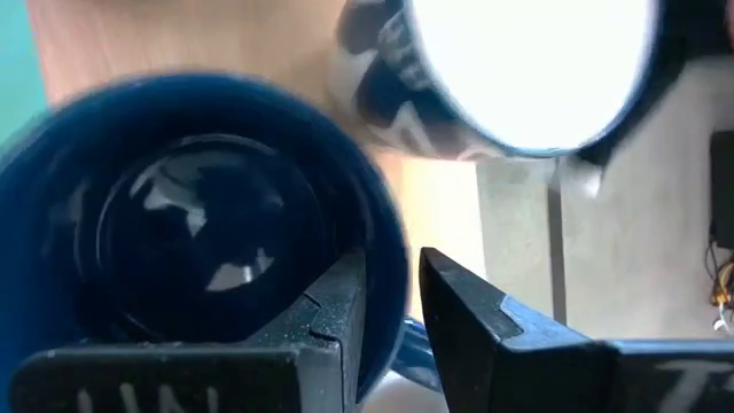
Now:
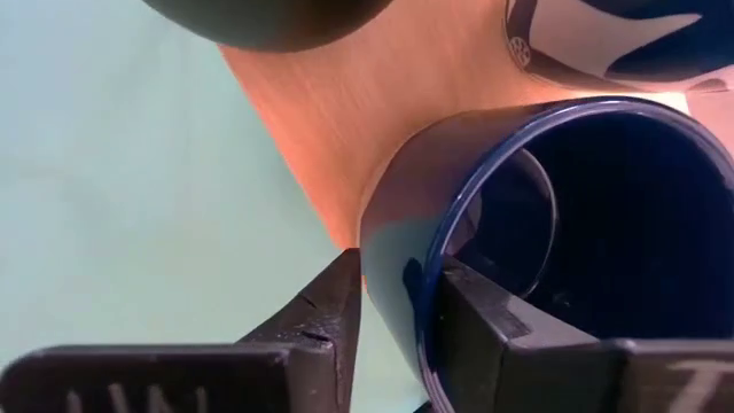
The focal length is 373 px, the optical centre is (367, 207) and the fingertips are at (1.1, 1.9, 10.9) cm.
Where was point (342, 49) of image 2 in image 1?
[154, 23]
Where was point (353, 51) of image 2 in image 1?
[166, 29]
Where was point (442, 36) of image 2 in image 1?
[261, 52]
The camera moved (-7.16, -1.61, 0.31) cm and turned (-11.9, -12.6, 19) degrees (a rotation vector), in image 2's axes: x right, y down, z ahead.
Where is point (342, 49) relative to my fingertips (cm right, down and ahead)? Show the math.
Match in image 1: (154, 23)
Lens distortion: small
Corrected for the turn = (154, 23) rotated by (11.9, 12.6, -19) degrees = (177, 15)
Parallax in x = 177 − 342 = -165 px
Pixels from centre = 177 − 367 = -190 px
Depth = (focal length × move right − pixels from centre × move ahead) ÷ parallax = (373 × (-7.16) − (-190) × 0.31) ÷ (-165) = (-2670.68 − (-58.9)) ÷ (-165) = -2611.78 ÷ (-165) = 15.8 cm
Right of the camera = (x − centre x) × depth ÷ focal length = (342 − 367) × 15.8 ÷ 373 = -1.1 cm
Down from the camera = (y − centre y) × depth ÷ focal length = (49 − 207) × 15.8 ÷ 373 = -6.7 cm
Offset = (right, down, depth) − fingertips = (-1.1, -6.7, 15.8) − (1.1, 1.9, 10.9) = (-2.2, -8.6, 4.9) cm
Would closing now pinch that exact spot? no
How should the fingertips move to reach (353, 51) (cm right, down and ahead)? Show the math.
Match in image 1: (166, 29)
Lens distortion: small
Corrected for the turn = (166, 29) rotated by (11.9, 12.6, -19) degrees = (189, 16)
Parallax in x = 189 − 353 = -164 px
Pixels from centre = 189 − 367 = -178 px
Depth = (focal length × move right − pixels from centre × move ahead) ÷ parallax = (373 × (-7.16) − (-178) × 0.31) ÷ (-164) = (-2670.68 − (-55.18)) ÷ (-164) = -2615.5 ÷ (-164) = 15.9 cm
Right of the camera = (x − centre x) × depth ÷ focal length = (353 − 367) × 15.9 ÷ 373 = -0.6 cm
Down from the camera = (y − centre y) × depth ÷ focal length = (51 − 207) × 15.9 ÷ 373 = -6.6 cm
Offset = (right, down, depth) − fingertips = (-0.6, -6.6, 15.9) − (1.1, 1.9, 10.9) = (-1.7, -8.5, 5.0) cm
Would closing now pinch that exact spot? no
